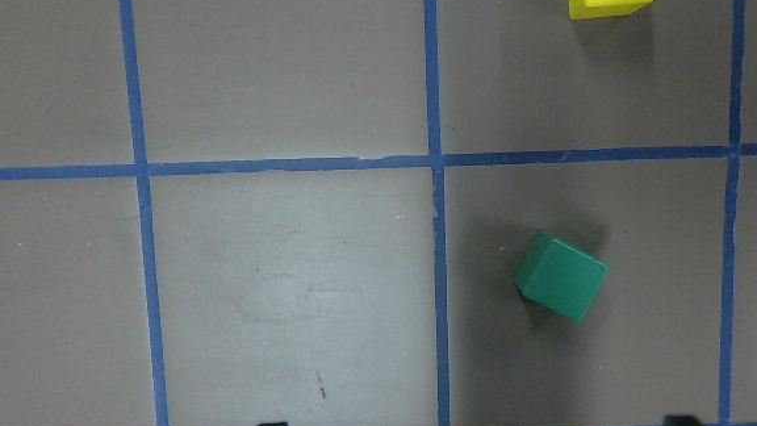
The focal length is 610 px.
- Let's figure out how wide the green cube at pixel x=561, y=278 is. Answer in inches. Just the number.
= 2.3
